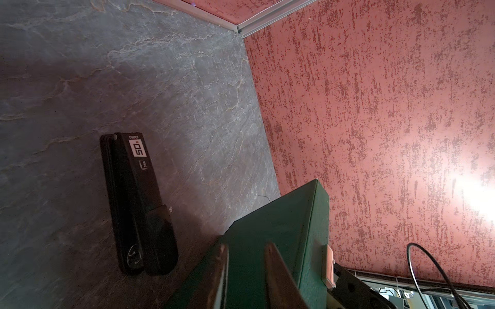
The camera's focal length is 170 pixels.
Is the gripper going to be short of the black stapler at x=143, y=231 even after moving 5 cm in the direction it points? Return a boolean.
True
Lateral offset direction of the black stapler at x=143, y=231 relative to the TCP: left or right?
left
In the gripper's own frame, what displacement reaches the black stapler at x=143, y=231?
Left: 10.3 cm, down: 5.6 cm and forward: 6.1 cm
